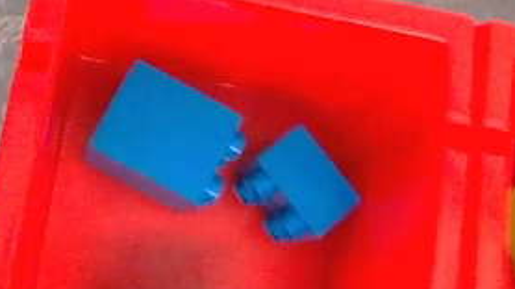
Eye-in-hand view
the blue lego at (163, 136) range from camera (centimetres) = 22.2
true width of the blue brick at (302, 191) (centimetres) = 3.2
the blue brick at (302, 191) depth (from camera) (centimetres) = 22.7
